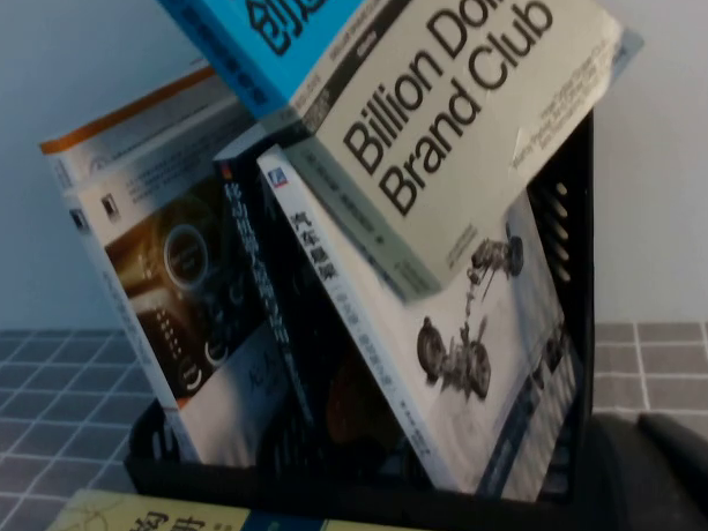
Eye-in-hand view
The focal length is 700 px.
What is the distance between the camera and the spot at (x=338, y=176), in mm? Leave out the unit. 283
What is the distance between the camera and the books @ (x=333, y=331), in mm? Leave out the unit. 415
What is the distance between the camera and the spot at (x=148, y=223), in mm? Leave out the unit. 366
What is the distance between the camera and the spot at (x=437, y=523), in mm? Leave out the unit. 346
